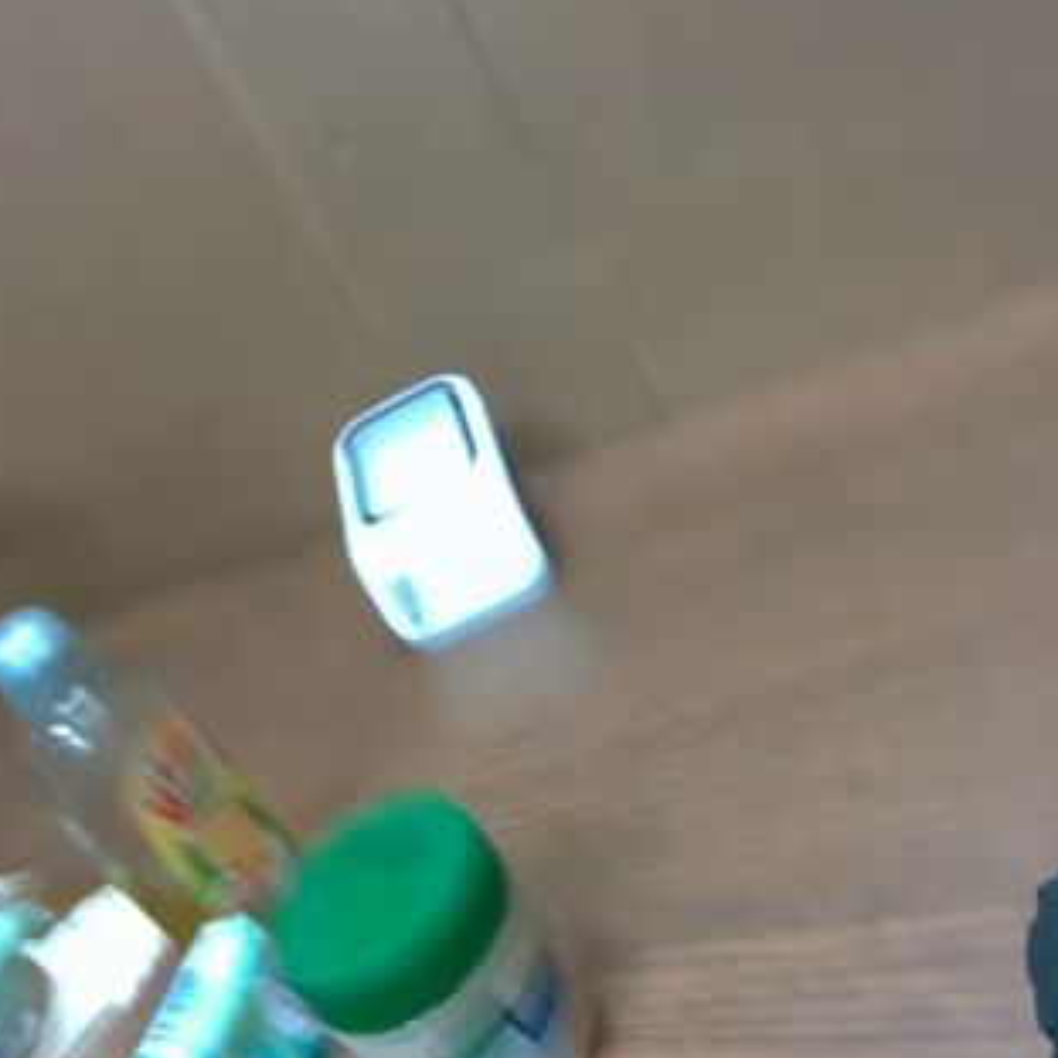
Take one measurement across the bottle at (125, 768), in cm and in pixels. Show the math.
True size ~ 5.3 cm
Opposite edges: (63, 822), (182, 719)
Size in the image = sqrt((182 - 63)**2 + (822 - 719)**2) = 157 px
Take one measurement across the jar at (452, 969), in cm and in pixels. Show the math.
True size ~ 6.1 cm
Opposite edges: (344, 1046), (535, 910)
Size in the image = sqrt((535 - 344)**2 + (1046 - 910)**2) = 234 px
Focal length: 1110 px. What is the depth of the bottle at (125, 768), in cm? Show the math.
Depth = focal length * true size / size in the image = 1110 * 5.3 / 157 = 37.5 cm
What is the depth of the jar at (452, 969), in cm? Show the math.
Depth = focal length * true size / size in the image = 1110 * 6.1 / 234 = 28.9 cm
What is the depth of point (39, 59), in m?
0.624
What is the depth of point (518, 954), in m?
0.297
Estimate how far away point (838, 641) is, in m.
0.418
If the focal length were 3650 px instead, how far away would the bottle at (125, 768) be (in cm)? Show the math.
Depth = focal length * true size / size in the image = 3650 * 5.3 / 157 = 123.2 cm
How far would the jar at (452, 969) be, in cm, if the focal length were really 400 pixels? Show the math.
Depth = focal length * true size / size in the image = 400 * 6.1 / 234 = 10.4 cm
